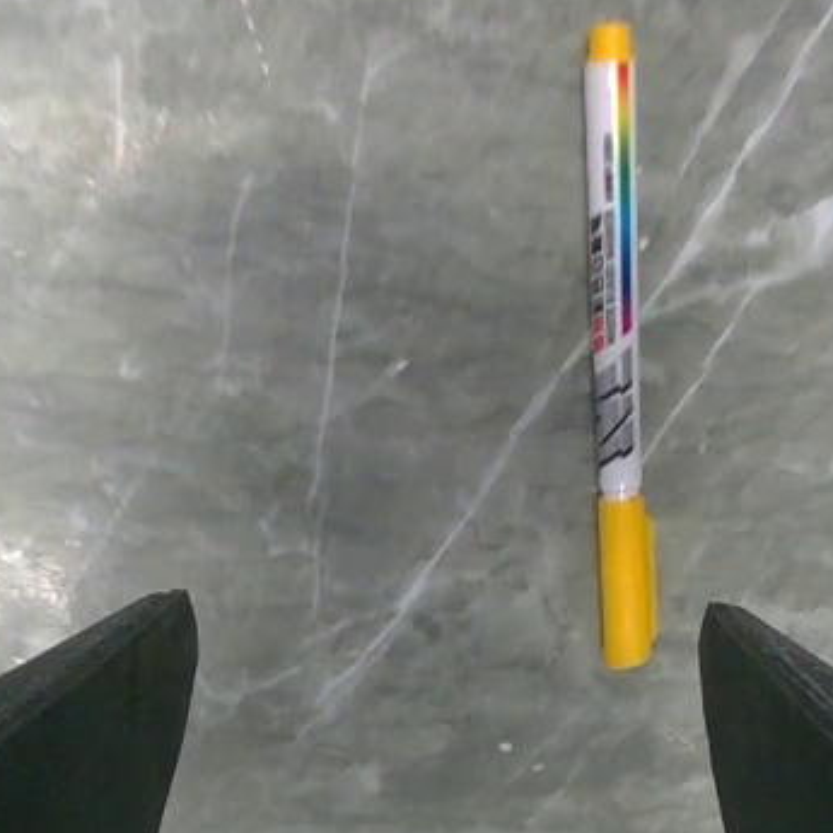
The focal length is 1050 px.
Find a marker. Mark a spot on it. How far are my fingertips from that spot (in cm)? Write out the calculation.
Where the fingertips would meet: pixel (444, 621), depth ≈ 14.9 cm
Marker: pixel (628, 583), depth ≈ 24.8 cm
Forward = object depth − fingertip depth = 24.8 − 14.9 = 9.9 cm
Right of the fingertips ≈ 4.0 cm
Down from the fingertips ≈ 0.2 cm
Distance = √(forward² + right² + down²) = √(9.9² + 4.0² + 0.2²) = 10.7 cm
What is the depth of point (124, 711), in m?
0.121
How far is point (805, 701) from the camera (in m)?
0.104
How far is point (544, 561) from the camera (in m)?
0.250
